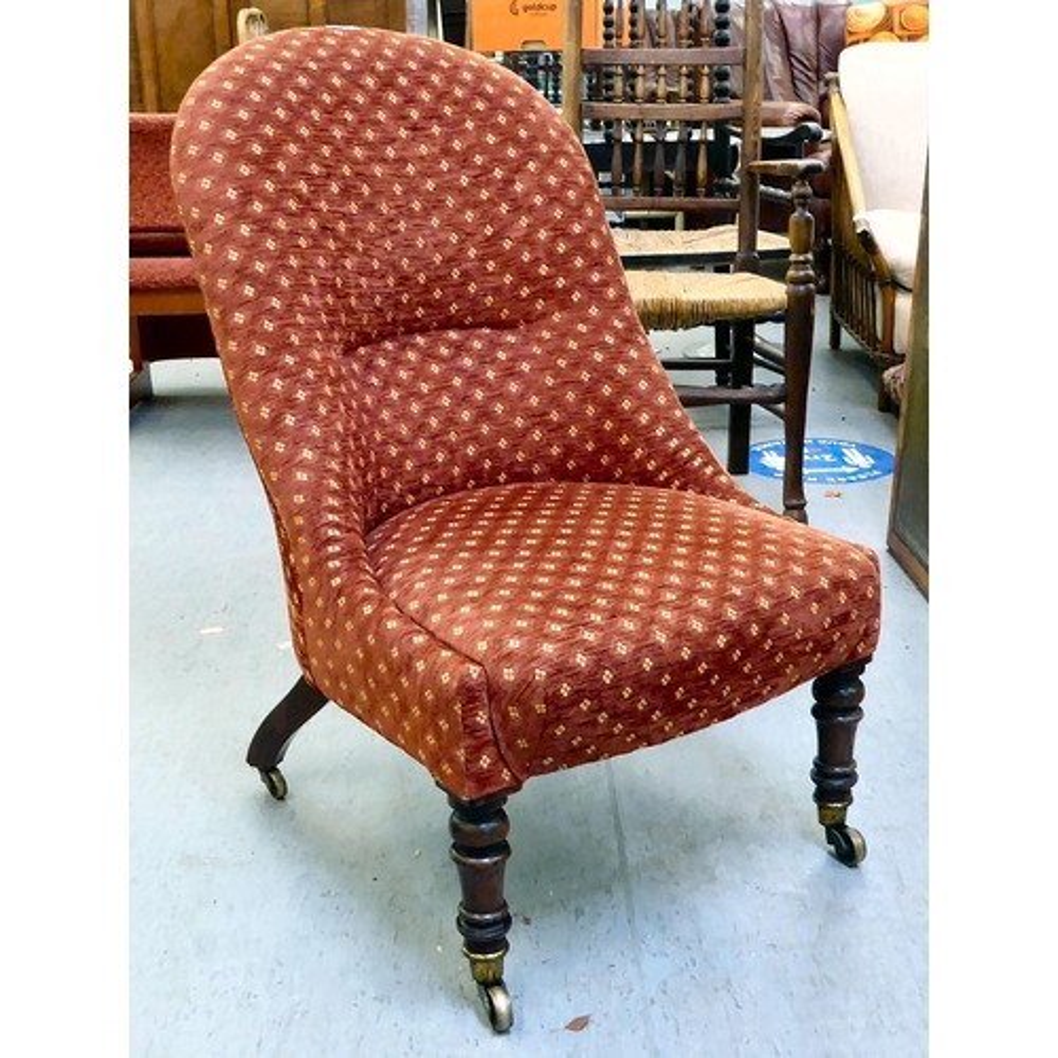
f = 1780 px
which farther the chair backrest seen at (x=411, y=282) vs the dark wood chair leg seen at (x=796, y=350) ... the dark wood chair leg
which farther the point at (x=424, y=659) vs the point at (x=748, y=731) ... the point at (x=748, y=731)
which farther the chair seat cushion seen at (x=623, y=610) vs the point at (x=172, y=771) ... the point at (x=172, y=771)
